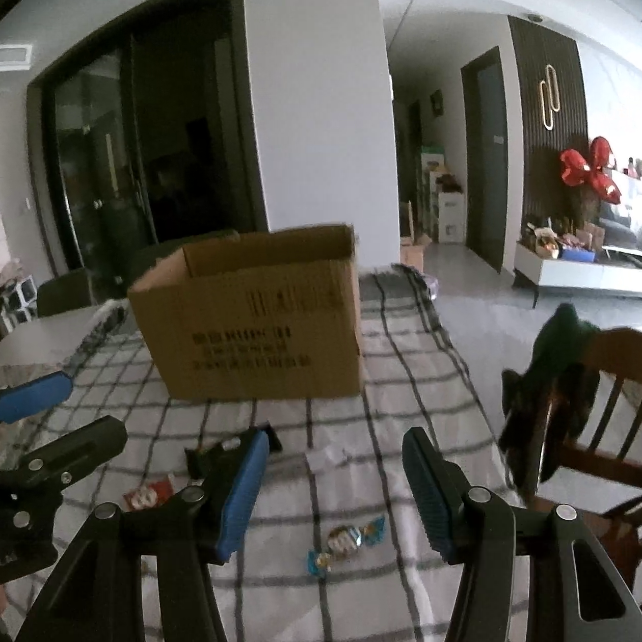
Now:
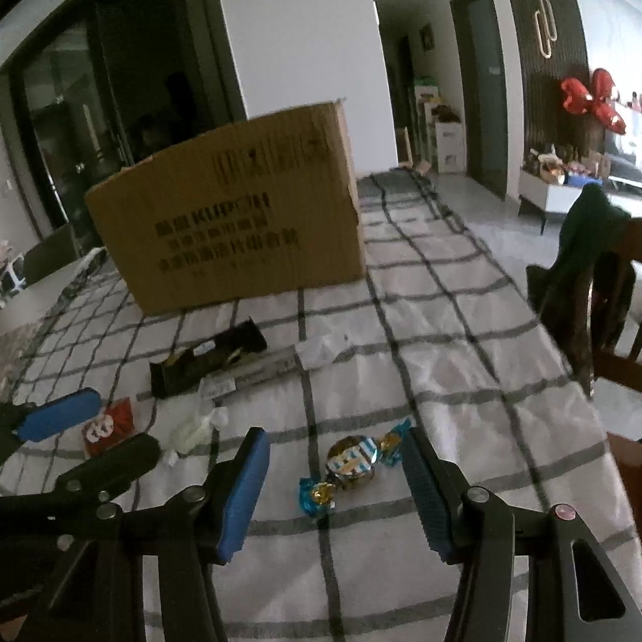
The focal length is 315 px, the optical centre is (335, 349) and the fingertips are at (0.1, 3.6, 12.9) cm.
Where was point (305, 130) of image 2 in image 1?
[324, 282]
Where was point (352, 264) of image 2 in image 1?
[352, 384]
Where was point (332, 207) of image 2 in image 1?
[340, 343]
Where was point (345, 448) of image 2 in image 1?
[339, 532]
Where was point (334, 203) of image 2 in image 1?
[342, 341]
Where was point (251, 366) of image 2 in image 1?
[272, 466]
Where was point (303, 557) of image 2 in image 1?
[308, 601]
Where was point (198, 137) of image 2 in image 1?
[236, 273]
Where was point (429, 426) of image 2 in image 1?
[398, 523]
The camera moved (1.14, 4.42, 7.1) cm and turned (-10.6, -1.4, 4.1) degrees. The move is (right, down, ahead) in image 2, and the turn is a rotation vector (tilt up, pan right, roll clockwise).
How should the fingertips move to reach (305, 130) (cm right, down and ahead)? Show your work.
Same point in image 1: (324, 282)
Lens distortion: too large to triangulate
Depth ≈ 17.0 cm
Right of the camera ≈ -2.0 cm
Down from the camera ≈ -14.4 cm
Offset = (right, down, depth) - fingertips = (-2.0, -14.4, 17.0) - (0.1, 3.6, 12.9) = (-2.1, -18.0, 4.1) cm
Between the fingers? no
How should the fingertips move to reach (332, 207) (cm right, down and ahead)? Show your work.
Same point in image 1: (340, 343)
Lens distortion: too large to triangulate
Depth ≈ 21.2 cm
Right of the camera ≈ -0.2 cm
Down from the camera ≈ -10.3 cm
Offset = (right, down, depth) - fingertips = (-0.2, -10.3, 21.2) - (0.1, 3.6, 12.9) = (-0.3, -13.9, 8.3) cm
Between the fingers? no
